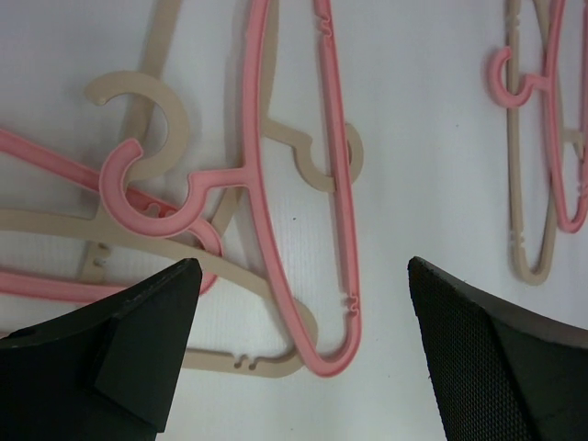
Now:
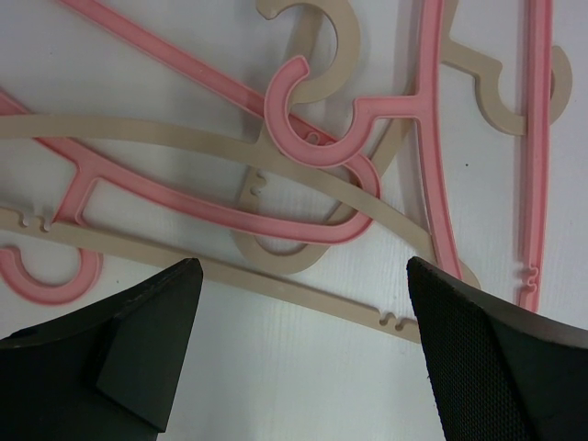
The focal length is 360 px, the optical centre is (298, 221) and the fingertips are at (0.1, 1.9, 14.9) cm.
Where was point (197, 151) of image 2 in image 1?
[29, 232]
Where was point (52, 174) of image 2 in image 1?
out of view
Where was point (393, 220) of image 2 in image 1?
[236, 273]
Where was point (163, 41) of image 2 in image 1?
out of view
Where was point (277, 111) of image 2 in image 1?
[113, 190]
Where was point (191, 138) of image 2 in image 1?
[20, 220]
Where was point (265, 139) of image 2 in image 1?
[104, 214]
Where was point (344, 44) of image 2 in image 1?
[173, 130]
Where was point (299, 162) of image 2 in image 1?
[140, 234]
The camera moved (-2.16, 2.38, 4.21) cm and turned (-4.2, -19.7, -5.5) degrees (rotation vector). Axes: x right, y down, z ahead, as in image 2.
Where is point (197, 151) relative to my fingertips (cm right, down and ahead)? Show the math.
In image 1: (29, 232)
Lens distortion: small
Corrected for the turn = (29, 232) rotated by (4.2, 19.7, 5.5) degrees = (188, 189)
Shift in y = 189 − 151 = 38 px
Pixels from centre = 189 − 221 = -32 px
Depth = (focal length × move down − pixels from centre × move ahead) / shift = (360 × 2.38 − (-32) × 4.21) / 38 = (856.8 − (-134.72)) / 38 = 991.52 / 38 = 26.1 cm
Right of the camera = (x − centre x) × depth / focal length = (197 − 298) × 26.1 / 360 = -7.3 cm
Down from the camera = (y − centre y) × depth / focal length = (151 − 221) × 26.1 / 360 = -5.1 cm
Offset = (right, down, depth) − fingertips = (-7.3, -5.1, 26.1) − (0.1, 1.9, 14.9) = (-7.4, -7.0, 11.2) cm
Would closing now pinch that exact spot? no
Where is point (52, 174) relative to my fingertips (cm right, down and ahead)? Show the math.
In image 1: out of view, so can't triangulate
Depth by eye ≈ 27.3 cm
Right of the camera ≈ -18.9 cm
Down from the camera ≈ -3.6 cm
Offset = (right, down, depth) − fingertips = (-18.9, -3.6, 27.3) − (0.1, 1.9, 14.9) = (-19.0, -5.5, 12.4) cm
Would closing now pinch that exact spot? no
